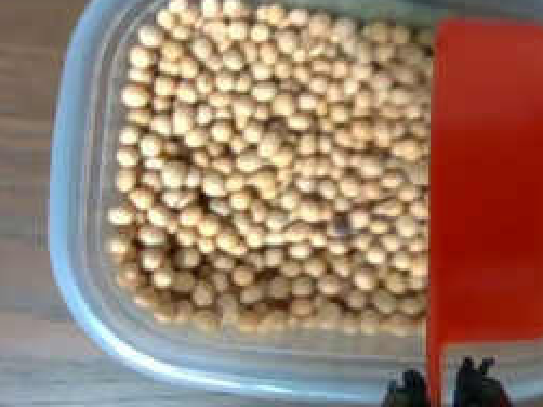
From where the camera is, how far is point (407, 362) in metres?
0.20

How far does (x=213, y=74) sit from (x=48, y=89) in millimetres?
79

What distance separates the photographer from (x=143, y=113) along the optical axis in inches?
7.83

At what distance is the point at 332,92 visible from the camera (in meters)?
0.21

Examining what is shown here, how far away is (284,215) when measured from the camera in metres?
0.21

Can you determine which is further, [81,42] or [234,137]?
[234,137]

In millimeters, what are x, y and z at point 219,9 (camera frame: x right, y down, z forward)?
(-13, -52, 196)

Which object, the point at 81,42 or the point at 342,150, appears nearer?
the point at 81,42

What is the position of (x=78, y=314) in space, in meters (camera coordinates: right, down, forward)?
(-0.046, 0.027, 0.187)

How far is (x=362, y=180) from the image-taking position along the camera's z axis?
0.21m

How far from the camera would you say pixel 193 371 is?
0.19 metres

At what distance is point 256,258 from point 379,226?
0.122ft

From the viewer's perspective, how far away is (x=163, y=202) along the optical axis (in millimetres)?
203

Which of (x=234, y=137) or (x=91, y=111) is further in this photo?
(x=234, y=137)

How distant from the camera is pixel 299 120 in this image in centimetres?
20.8

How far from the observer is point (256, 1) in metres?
0.20

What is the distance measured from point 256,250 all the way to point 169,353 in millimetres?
40

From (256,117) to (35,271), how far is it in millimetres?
103

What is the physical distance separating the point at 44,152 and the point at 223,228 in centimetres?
8.2

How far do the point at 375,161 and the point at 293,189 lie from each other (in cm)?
2.6

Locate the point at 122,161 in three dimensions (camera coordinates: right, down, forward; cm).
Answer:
(-3.8, -1.1, 19.6)
